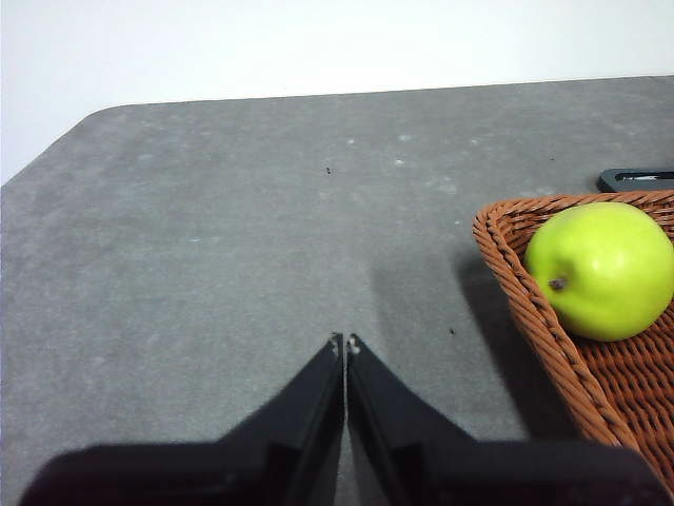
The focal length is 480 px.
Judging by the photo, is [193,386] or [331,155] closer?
[193,386]

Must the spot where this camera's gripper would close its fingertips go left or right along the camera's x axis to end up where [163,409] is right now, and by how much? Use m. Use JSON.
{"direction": "left", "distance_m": 0.097}

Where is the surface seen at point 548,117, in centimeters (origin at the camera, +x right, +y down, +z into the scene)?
(25.8, -17.3, 61.0)

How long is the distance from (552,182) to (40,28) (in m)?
0.686

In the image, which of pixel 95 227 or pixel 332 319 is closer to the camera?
pixel 332 319

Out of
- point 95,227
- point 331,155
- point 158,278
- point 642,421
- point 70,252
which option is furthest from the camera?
point 331,155

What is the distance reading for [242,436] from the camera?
8.0 centimetres

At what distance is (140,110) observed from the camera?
0.698m

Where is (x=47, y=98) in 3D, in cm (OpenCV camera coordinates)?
(-43.5, -22.7, 70.3)

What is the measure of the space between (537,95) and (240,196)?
473mm

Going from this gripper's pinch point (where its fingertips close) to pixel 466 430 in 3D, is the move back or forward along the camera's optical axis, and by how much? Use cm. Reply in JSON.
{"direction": "forward", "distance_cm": 10.7}

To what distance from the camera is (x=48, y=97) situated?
70.3 cm

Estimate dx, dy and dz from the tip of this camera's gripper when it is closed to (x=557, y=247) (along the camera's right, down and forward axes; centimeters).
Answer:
(10.8, -3.0, 11.0)

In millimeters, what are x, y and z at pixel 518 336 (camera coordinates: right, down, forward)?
(105, 51, 291)

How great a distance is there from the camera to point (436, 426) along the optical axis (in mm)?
83

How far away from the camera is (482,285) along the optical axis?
334 millimetres

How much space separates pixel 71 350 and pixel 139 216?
0.548 ft

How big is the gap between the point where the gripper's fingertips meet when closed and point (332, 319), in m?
0.178

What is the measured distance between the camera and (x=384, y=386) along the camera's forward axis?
99mm

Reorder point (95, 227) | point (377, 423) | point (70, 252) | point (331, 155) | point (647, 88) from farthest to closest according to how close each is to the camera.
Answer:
point (647, 88)
point (331, 155)
point (95, 227)
point (70, 252)
point (377, 423)

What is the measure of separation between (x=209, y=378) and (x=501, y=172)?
35.2 centimetres

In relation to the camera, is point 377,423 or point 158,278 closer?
point 377,423

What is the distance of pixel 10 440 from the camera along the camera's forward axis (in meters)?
0.244

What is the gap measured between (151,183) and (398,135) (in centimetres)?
28.7

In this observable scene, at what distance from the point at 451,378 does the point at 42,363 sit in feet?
0.791

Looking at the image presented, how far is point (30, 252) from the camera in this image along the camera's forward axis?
15.32 inches

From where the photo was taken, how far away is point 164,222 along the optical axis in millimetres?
421
